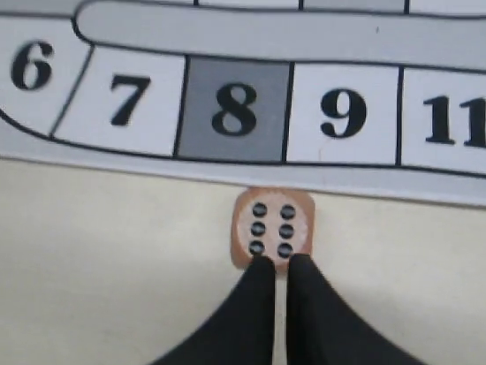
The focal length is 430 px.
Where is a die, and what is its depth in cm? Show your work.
Pixel: (274, 227)
Opposite edges: (232, 226), (313, 233)
Size in pixels = sqrt((313 - 232)**2 + (233 - 226)**2) = 81 px
Actual size ~ 2.9 cm
Distance from the camera = focal length * actual size / size in pixels = 430 * 2.9 / 81 = 15.4 cm
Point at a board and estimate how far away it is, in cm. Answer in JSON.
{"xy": [250, 26], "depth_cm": 19.5}
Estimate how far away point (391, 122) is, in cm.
18.2
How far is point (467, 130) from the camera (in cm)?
17.9
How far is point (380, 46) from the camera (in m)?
0.189
